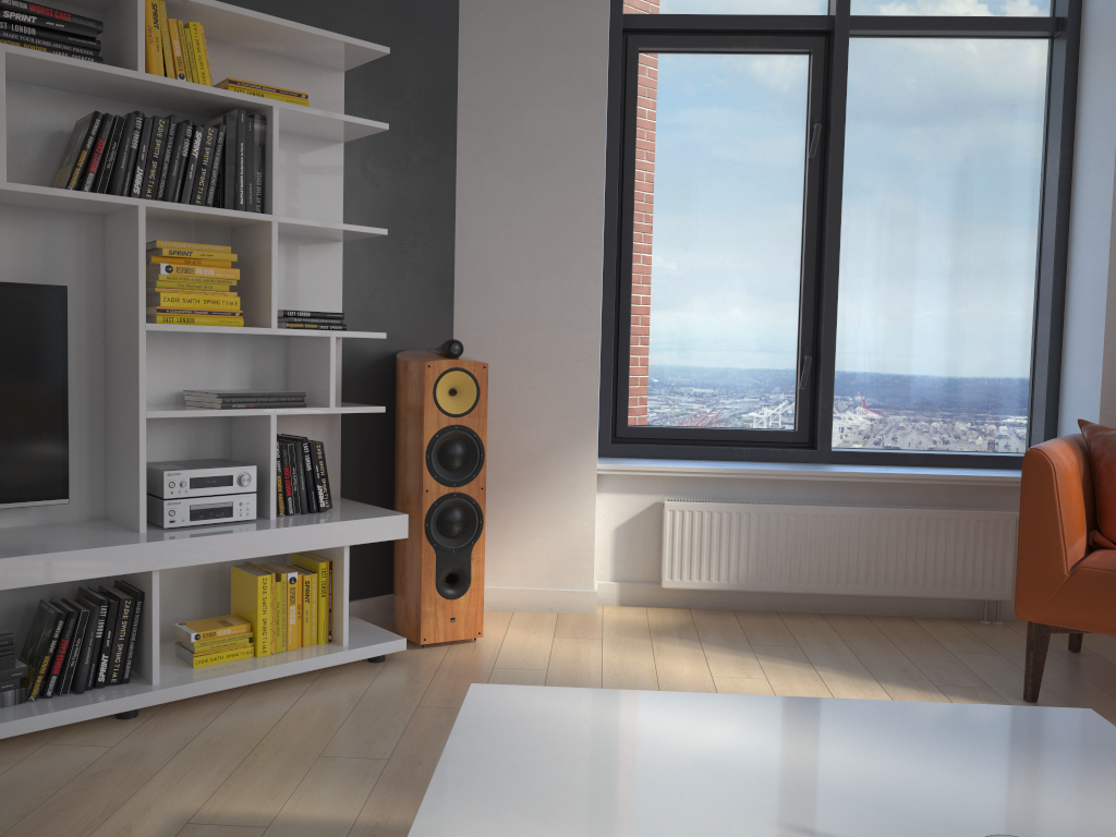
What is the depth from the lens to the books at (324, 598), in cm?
324.8
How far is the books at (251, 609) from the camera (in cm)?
308.2
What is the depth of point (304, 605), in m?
3.17
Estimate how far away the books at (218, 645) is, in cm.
298.5
